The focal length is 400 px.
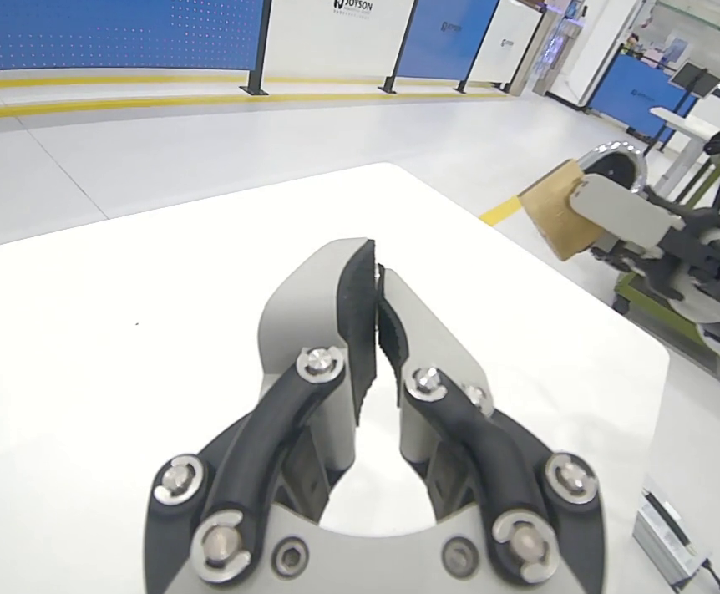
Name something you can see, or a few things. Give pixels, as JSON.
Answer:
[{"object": "brass padlock", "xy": [555, 220]}]

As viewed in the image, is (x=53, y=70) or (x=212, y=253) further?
(x=53, y=70)

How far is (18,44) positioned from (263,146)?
3.392ft

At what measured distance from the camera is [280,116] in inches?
88.70

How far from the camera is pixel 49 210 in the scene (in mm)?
1279

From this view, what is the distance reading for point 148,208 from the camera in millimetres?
1416

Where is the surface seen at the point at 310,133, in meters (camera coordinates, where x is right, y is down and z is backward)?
(-0.279, -0.915, -2.207)

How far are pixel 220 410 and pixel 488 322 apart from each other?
337mm

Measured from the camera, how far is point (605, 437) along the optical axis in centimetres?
42.6

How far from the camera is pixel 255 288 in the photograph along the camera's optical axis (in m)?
0.439

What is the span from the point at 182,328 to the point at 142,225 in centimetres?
15.8

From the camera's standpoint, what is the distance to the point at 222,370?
1.179ft

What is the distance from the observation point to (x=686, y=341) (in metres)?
1.808

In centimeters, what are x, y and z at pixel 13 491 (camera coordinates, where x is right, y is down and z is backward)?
(-21.8, 12.2, -25.5)

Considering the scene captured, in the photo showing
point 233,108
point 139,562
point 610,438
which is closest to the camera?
point 139,562

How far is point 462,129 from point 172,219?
10.163ft

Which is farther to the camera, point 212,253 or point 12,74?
point 12,74

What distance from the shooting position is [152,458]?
0.962 ft
